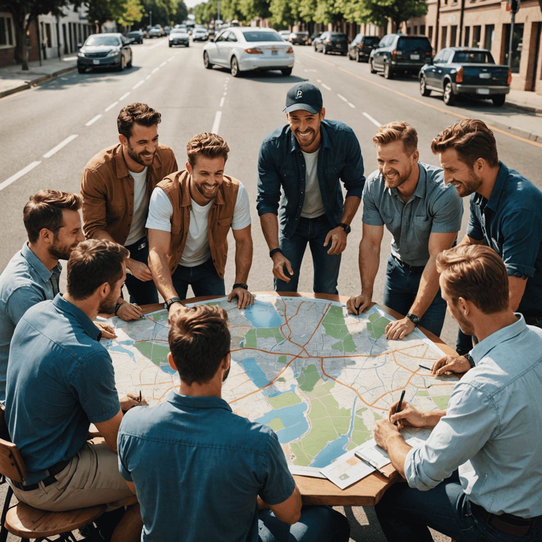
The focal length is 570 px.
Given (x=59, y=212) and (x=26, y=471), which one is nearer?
(x=26, y=471)

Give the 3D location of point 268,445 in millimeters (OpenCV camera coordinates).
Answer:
(-10, 661, 2145)

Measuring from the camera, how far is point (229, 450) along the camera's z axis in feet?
6.89

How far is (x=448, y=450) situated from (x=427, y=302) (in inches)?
65.5

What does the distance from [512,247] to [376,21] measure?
41562 mm

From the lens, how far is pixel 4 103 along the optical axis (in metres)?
20.8

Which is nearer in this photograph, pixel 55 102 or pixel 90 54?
pixel 55 102

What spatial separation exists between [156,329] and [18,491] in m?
1.38

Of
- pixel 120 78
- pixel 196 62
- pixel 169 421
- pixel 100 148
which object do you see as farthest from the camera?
pixel 196 62

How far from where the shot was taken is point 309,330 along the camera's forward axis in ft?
12.8

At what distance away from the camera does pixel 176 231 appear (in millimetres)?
4406

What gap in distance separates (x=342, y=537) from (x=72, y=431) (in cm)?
144

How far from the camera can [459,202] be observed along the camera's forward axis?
4176 mm

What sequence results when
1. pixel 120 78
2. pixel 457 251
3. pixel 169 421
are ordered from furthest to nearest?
1. pixel 120 78
2. pixel 457 251
3. pixel 169 421

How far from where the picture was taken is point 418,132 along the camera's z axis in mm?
15109

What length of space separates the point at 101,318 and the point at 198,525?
7.33 ft

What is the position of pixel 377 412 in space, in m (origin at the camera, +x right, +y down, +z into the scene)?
(0.57, 0.76, 3.05)

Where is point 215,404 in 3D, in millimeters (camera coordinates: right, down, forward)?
(-218, 521, 2205)

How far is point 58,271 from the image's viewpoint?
3785mm

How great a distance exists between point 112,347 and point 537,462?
254 centimetres

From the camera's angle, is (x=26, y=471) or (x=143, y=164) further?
(x=143, y=164)

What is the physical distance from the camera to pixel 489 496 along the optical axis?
251 centimetres

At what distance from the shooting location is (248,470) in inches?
83.2
